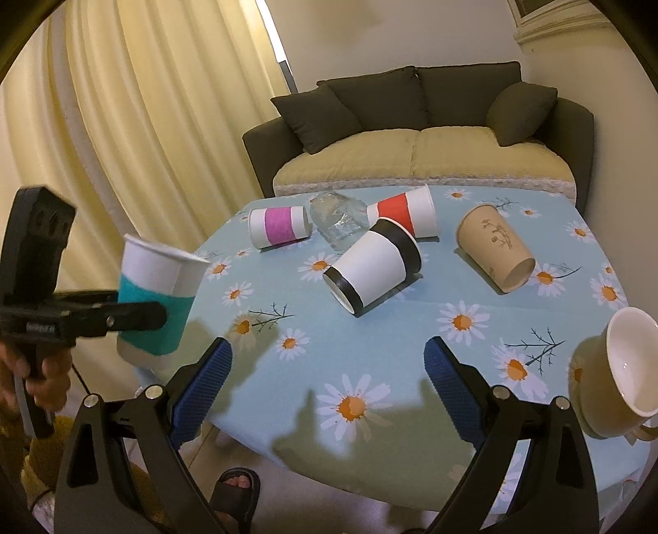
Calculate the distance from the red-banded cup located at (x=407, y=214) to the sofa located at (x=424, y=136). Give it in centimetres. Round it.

~81cm

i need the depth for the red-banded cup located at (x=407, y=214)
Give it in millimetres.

Depth: 306mm.

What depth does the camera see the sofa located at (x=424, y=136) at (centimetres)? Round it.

88cm, roughly.

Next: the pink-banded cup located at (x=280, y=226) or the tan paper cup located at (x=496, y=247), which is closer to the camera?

Looks like the tan paper cup.

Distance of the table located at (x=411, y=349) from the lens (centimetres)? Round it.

Approximately 22cm.

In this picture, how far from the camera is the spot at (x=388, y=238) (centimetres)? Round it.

25cm from the camera.

